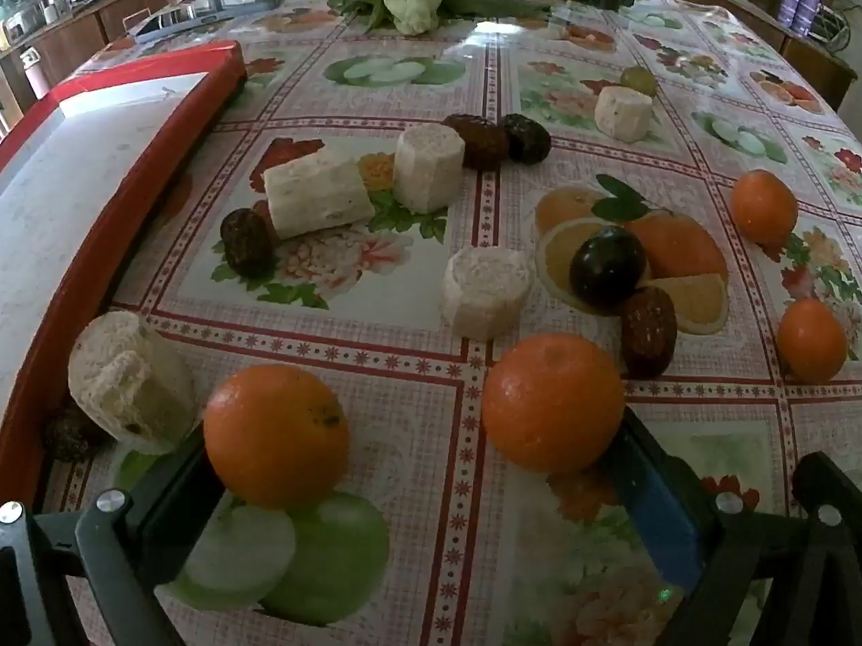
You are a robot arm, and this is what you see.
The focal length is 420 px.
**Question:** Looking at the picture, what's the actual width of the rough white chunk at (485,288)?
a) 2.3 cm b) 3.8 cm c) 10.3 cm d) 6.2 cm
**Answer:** a) 2.3 cm

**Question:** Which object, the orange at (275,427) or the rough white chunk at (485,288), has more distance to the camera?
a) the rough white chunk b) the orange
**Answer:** a) the rough white chunk

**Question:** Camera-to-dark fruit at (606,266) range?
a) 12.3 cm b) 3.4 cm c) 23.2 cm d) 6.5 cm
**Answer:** a) 12.3 cm

